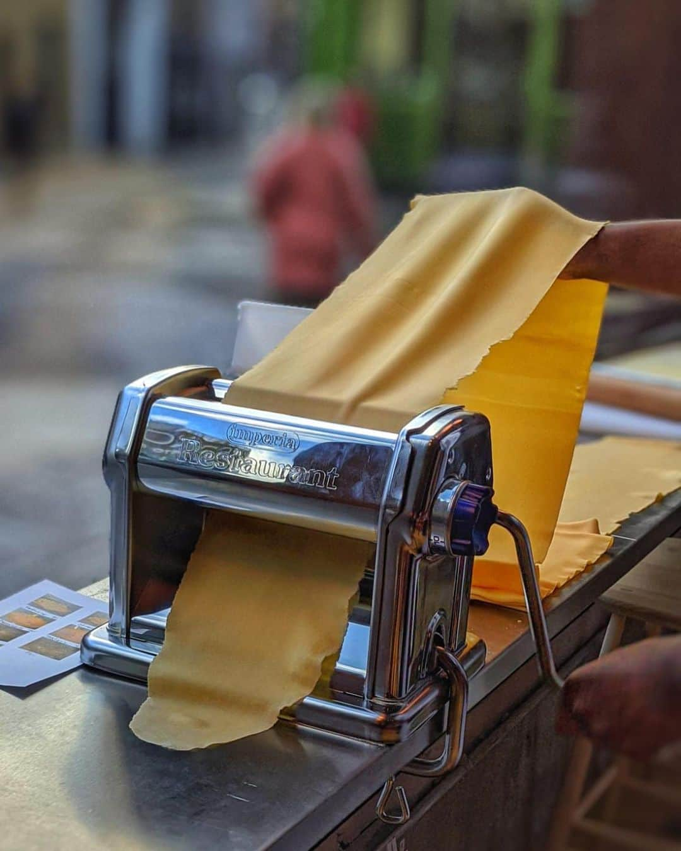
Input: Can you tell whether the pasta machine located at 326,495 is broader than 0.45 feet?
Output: yes
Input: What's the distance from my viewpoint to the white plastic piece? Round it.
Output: It's roughly 5 feet from the lens.
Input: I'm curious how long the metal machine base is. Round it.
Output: About 1 foot.
